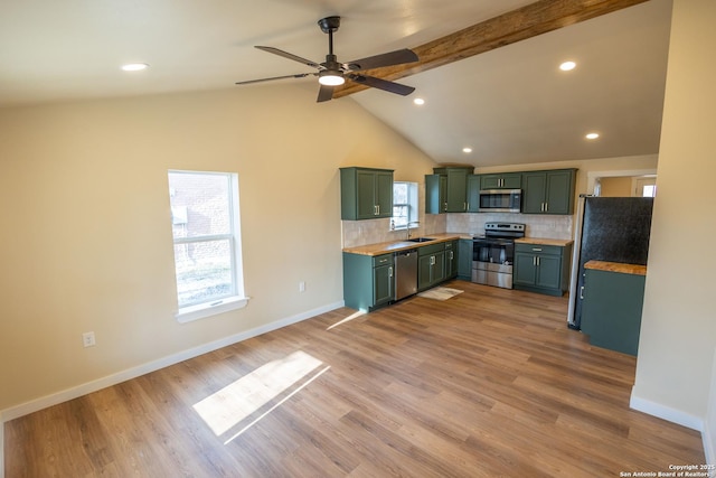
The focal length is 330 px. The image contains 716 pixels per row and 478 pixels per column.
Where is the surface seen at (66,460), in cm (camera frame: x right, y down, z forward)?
(-188, 143, 214)

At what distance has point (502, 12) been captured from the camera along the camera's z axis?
275 cm

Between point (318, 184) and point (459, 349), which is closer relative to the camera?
point (459, 349)

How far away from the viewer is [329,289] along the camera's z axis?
16.0 ft

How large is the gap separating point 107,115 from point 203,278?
1.76m

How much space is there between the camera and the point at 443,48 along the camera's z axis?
10.4 feet

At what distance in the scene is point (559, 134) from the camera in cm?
488

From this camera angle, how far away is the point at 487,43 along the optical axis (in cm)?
292

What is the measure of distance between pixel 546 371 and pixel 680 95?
243cm

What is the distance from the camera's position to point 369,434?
2340mm

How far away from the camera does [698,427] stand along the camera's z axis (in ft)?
7.64

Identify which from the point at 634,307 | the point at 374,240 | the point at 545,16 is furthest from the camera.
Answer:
the point at 374,240

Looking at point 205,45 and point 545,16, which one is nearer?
point 205,45

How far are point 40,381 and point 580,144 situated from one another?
6.92 metres

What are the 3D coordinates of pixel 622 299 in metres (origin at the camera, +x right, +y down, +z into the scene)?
(2.72, 0.62, 3.41)

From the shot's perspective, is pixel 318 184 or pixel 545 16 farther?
pixel 318 184

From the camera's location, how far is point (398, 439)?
2293 millimetres

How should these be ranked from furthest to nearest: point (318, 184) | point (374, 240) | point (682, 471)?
point (374, 240) > point (318, 184) > point (682, 471)

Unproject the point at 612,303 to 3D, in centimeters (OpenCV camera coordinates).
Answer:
(267, 68, 348)

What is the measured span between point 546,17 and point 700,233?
6.27 ft

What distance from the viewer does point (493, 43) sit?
115 inches

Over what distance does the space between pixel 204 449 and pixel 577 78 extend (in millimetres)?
4828

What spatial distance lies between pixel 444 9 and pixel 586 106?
2.82 m
